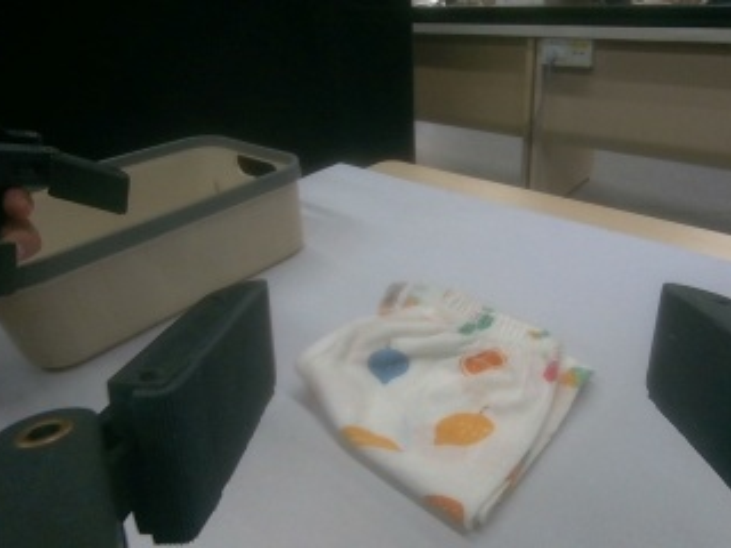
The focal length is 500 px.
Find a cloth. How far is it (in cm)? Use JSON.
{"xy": [444, 382], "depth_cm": 31.6}
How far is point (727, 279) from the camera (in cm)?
41.3
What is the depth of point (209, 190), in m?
0.585
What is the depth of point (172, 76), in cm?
96.5
